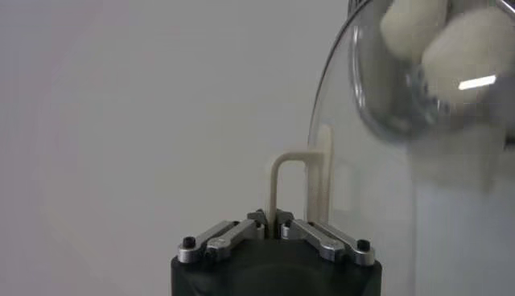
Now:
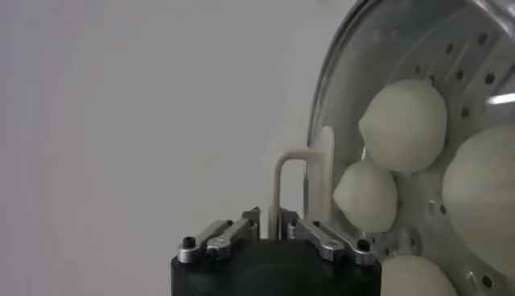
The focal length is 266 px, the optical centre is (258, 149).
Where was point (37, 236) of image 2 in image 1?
[84, 144]
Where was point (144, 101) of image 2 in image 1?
[182, 13]
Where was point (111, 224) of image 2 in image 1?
[151, 133]
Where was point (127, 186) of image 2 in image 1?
[166, 96]
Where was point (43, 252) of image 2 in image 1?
[89, 159]
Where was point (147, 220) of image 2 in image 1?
[185, 129]
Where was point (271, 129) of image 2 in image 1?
[303, 39]
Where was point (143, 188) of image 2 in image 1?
[181, 98]
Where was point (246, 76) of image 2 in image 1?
out of view
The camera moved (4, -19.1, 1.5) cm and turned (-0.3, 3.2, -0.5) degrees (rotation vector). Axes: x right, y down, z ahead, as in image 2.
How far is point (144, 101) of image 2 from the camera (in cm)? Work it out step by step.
In image 1: (182, 13)
Lens distortion: small
Without the rotation = (182, 13) rotated by (0.3, -3.2, 0.5) degrees = (167, 8)
Disparity in y = 8 − 101 = -93 px
Pixels from centre = 8 − 149 = -141 px
Depth = (focal length × move down − pixels from centre × move ahead) / disparity = (266 × (-19.1) − (-141) × 1.5) / (-93) = (-5080.6 − (-211.5)) / (-93) = -4869.1 / (-93) = 52.4 cm
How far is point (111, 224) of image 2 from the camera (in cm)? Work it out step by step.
In image 1: (151, 133)
Lens distortion: small
Without the rotation = (151, 133) rotated by (0.3, -3.2, 0.5) degrees = (133, 130)
Disparity in y = 130 − 224 = -94 px
Pixels from centre = 130 − 149 = -19 px
Depth = (focal length × move down − pixels from centre × move ahead) / disparity = (266 × (-19.1) − (-19) × 1.5) / (-94) = (-5080.6 − (-28.5)) / (-94) = -5052.1 / (-94) = 53.7 cm
